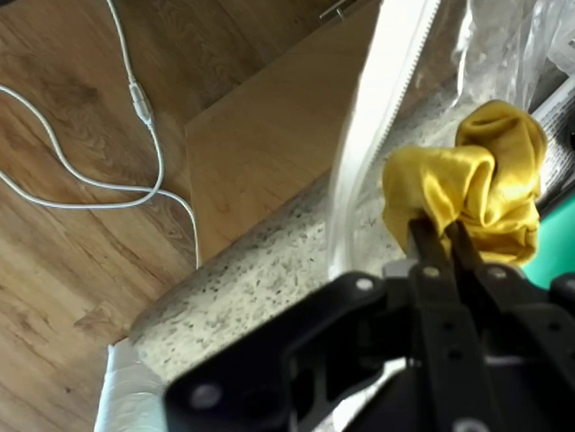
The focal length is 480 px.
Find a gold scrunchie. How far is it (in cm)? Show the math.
Position in the image: (474, 190)
Edges: (381, 171), (542, 187)
Span in the image = sqrt((542 - 381)^2 + (187 - 171)^2) = 162 px
Real span: about 5.3 cm
Distance from the camera = focal length * real span / span in the image = 480 * 5.3 / 162 = 15.7 cm
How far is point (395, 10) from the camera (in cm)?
16.3
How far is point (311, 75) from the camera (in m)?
0.66
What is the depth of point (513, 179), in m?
0.15
